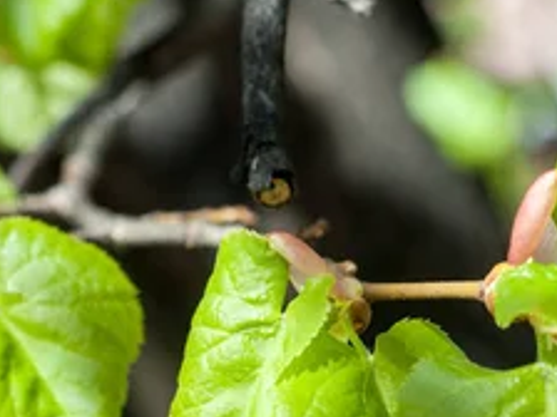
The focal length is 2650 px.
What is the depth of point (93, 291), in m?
0.485
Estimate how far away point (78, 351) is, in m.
0.477
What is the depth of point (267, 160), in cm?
41.1
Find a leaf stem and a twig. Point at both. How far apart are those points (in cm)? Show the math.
Leaf stem: at (423, 291), depth ≈ 41.3 cm
Twig: at (272, 8), depth ≈ 43.8 cm
Offset in the image plane ≈ 5.3 cm
Depth offset = 43.8 - 41.3 = 2.5 cm
Straight-line distance = √(offset in the image plane² + depth offset²) = √(5.3² + 2.5²) = 5.9 cm
